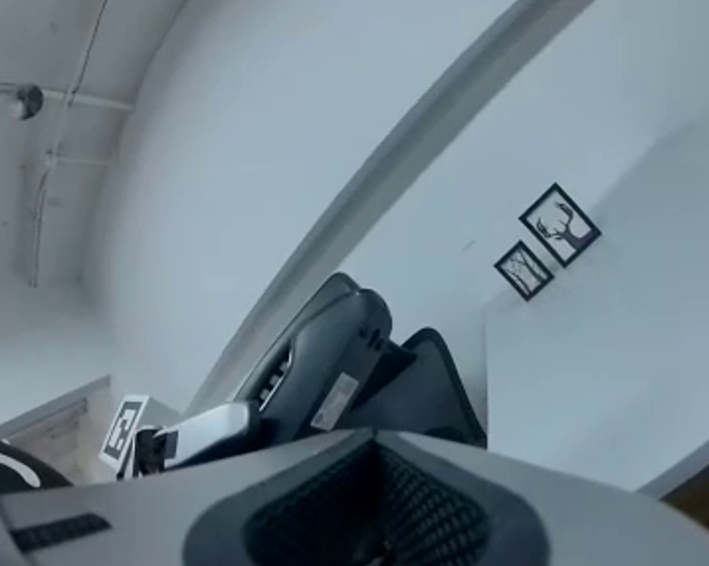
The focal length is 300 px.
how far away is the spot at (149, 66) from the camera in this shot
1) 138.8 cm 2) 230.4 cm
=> 1
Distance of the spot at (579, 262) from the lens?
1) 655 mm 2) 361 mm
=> 1
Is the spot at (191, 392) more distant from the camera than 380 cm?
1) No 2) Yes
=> 1
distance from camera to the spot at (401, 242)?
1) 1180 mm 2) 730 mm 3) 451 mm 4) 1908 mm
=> 1
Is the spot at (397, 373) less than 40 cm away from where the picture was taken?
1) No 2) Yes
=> 1
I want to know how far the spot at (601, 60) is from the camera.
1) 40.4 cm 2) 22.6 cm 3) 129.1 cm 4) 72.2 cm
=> 4
